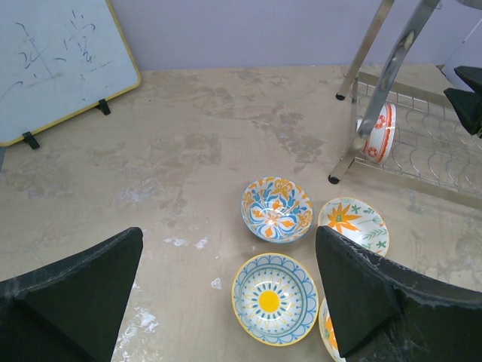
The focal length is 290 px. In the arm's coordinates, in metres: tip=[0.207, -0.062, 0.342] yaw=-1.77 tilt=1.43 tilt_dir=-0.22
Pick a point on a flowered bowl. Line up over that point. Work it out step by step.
Flowered bowl: pixel (275, 294)
Spot straight below the gripper: (210, 329)
Error right in the image ≈ 0.093 m
Error up in the image ≈ 0.047 m
Image right, in the arm's axes = (cos(yaw), sin(yaw)) = (cos(-1.77), sin(-1.77)) = (-0.198, -0.980)
Image up, in the arm's axes = (-sin(yaw), cos(yaw)) = (0.980, -0.198)
Move = error right × image right + error up × image up = 0.093 × (-0.198, -0.980) + 0.047 × (0.980, -0.198) = (0.028, -0.100) m
Target = tip + move = (0.207, -0.062) + (0.028, -0.100) = (0.235, -0.162) m
Length of the move = √(0.028² + (-0.100)²) = 0.104 m
Already lined up (within 0.02 m)? 0.104 ≥ 0.02, so no
